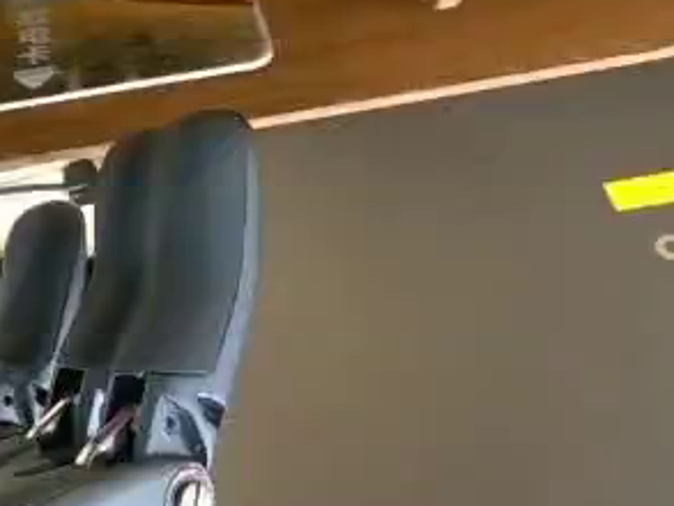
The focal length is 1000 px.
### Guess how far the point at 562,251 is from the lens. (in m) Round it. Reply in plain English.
I'd say 0.35 m.

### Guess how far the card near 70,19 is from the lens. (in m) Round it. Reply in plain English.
I'd say 0.13 m.

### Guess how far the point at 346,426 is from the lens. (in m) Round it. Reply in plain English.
I'd say 0.31 m.

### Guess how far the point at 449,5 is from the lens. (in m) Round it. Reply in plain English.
I'd say 0.17 m.

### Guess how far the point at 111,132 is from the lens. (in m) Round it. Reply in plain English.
I'd say 0.16 m.

